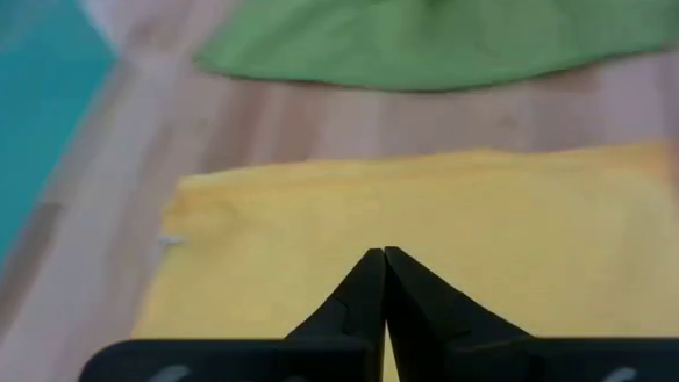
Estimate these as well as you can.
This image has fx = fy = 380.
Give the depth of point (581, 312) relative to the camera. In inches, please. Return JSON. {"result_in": 7.2}
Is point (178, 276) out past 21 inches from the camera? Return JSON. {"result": false}
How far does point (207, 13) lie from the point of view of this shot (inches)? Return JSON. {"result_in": 13.9}
